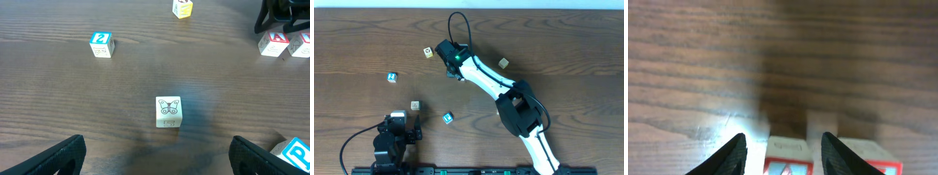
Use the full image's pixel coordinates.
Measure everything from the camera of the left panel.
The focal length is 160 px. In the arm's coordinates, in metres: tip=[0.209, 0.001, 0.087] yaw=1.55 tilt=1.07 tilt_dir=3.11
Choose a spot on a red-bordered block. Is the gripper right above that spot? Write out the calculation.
Red-bordered block: at (301, 43)
Going straight down, the gripper lands at: (154, 169)
Offset right in the picture: about 0.238 m
Offset up in the picture: about 0.177 m
Picture right, in the arm's axes = (cos(yaw), sin(yaw)) = (cos(1.55), sin(1.55)) = (0.021, 1.000)
Picture up, in the arm's axes = (-sin(yaw), cos(yaw)) = (-1.000, 0.021)
Move = offset right * picture right + offset up * picture up = 0.238 * (0.021, 1.000) + 0.177 * (-1.000, 0.021) = (-0.172, 0.242) m
Goal = tip + move = (0.209, 0.001) + (-0.172, 0.242) = (0.037, 0.243) m
Length of the move = sqrt((-0.172)^2 + 0.242^2) = 0.297 m
Lined up (within 0.02 m)? 0.297 >= 0.02, so no
